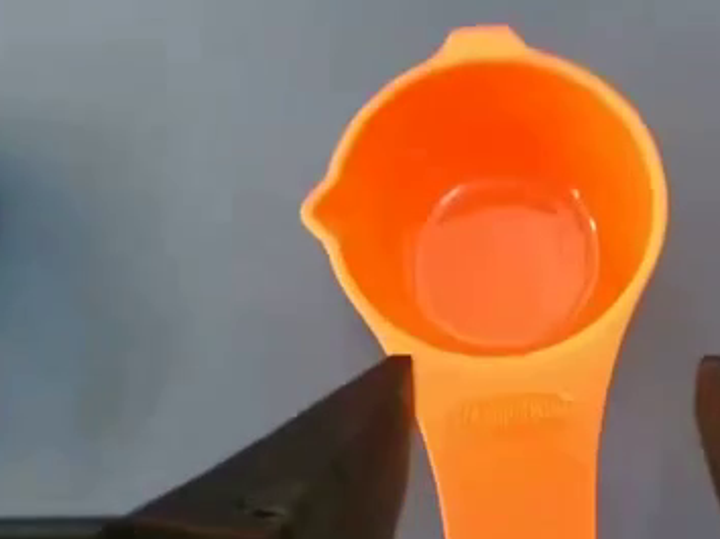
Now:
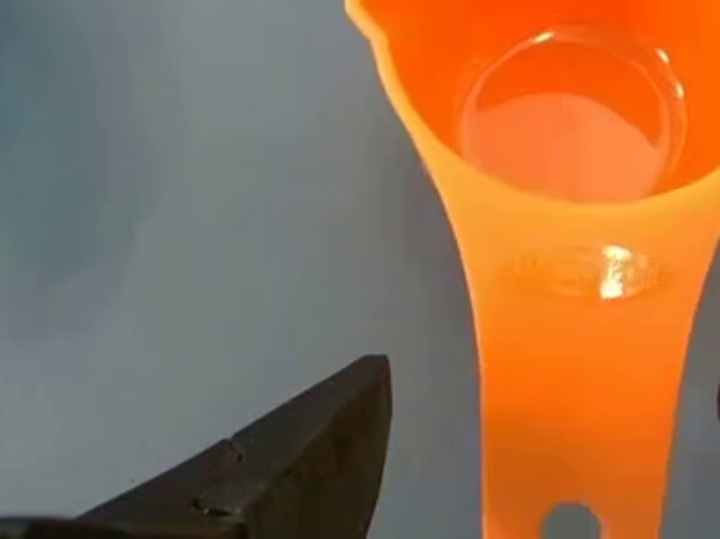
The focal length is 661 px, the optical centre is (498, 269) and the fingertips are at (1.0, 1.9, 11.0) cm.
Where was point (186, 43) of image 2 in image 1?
[177, 230]
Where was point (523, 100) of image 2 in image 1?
[461, 257]
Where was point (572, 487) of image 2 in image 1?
out of view
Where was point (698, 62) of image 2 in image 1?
[597, 202]
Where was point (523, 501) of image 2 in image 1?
out of view
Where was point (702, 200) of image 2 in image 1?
[598, 341]
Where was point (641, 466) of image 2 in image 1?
out of view
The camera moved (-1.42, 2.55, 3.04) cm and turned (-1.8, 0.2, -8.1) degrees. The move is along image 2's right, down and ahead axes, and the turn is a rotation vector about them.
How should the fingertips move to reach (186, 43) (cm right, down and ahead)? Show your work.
Match in image 1: (177, 230)
Lens distortion: small
Corrected for the turn = (177, 230) rotated by (1.8, -0.2, 8.1) degrees = (183, 164)
Disparity in y = 164 - 43 = 121 px
Pixels from centre = 164 - 269 = -105 px
Depth = (focal length * move down - pixels from centre * move ahead) / disparity = (661 * 2.55 - (-105) * 3.04) / 121 = (1685.55 - (-319.2)) / 121 = 2004.75 / 121 = 16.6 cm
Right of the camera = (x - centre x) * depth / focal length = (186 - 498) * 16.6 / 661 = -7.8 cm
Down from the camera = (y - centre y) * depth / focal length = (43 - 269) * 16.6 / 661 = -5.7 cm
From the fingertips = (right, down, depth) - fingertips = (-7.8, -5.7, 16.6) - (1.0, 1.9, 11.0) = (-8.8, -7.6, 5.6) cm
Between the fingers? no
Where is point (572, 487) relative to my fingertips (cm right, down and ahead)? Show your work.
Match in image 1: out of view, so can't triangulate
Depth by eye: about 10.2 cm
Right of the camera = (x - centre x) * depth / focal length = (572 - 498) * 10.2 / 661 = 1.1 cm
Down from the camera = (y - centre y) * depth / focal length = (487 - 269) * 10.2 / 661 = 3.4 cm
From the fingertips = (right, down, depth) - fingertips = (1.1, 3.4, 10.2) - (1.0, 1.9, 11.0) = (0.1, 1.5, -0.8) cm
Between the fingers? maybe
